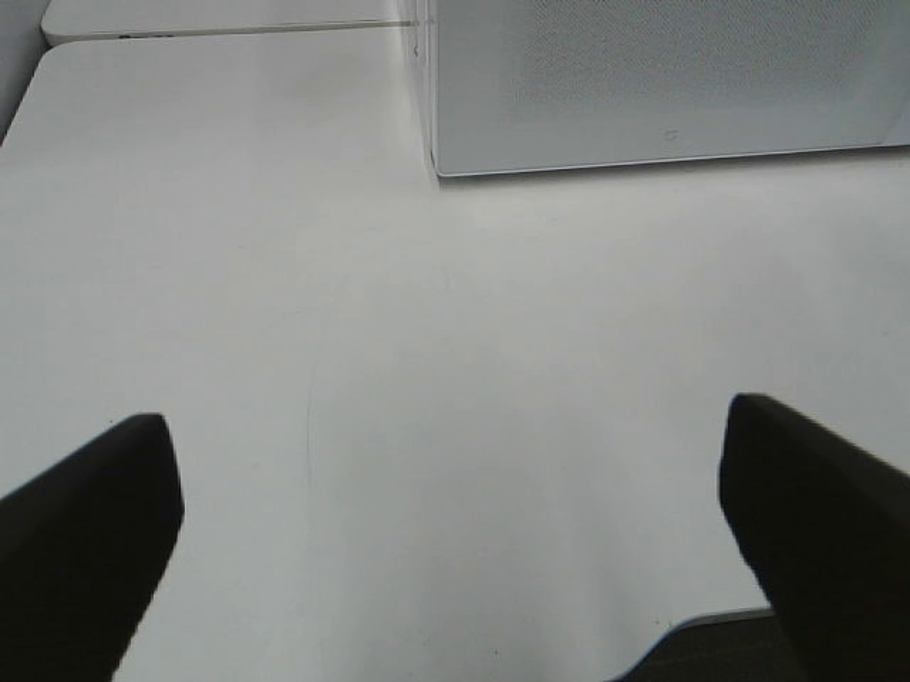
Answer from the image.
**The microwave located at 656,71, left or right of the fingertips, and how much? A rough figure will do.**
6 inches right

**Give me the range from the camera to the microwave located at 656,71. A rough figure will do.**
19 inches

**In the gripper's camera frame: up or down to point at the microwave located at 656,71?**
up

